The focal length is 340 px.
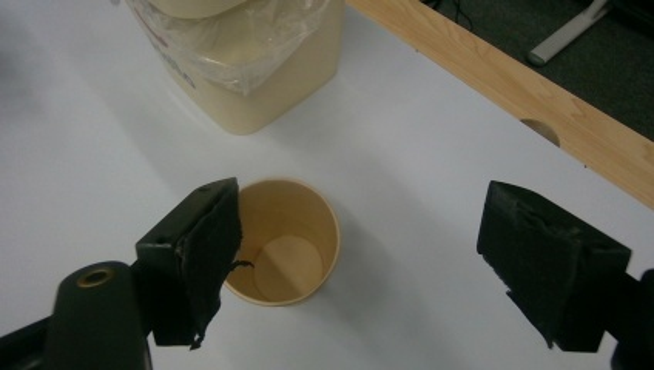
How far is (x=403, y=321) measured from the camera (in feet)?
0.793

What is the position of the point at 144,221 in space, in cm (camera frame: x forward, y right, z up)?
(27.4, -15.0, -3.0)

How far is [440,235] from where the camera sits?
10.70 inches

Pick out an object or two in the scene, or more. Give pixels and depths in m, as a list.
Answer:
- tan paper cup (286, 239): 0.265 m
- cream bucket (247, 70): 0.226 m

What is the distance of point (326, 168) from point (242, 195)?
0.367 feet

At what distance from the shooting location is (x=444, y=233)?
0.895ft

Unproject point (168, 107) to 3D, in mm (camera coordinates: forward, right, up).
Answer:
(329, -155, 76)

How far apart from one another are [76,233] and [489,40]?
4.831 feet

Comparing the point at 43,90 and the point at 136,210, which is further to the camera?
the point at 43,90

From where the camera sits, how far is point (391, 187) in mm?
291

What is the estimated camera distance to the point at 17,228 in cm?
27.0

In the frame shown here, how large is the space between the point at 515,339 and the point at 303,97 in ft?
0.882

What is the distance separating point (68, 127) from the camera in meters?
0.317

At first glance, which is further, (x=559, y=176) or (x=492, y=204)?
(x=559, y=176)

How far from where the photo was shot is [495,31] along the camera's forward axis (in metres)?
1.333

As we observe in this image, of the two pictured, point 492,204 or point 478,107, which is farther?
point 478,107

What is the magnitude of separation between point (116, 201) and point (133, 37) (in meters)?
0.205

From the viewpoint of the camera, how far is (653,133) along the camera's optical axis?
1.122 meters
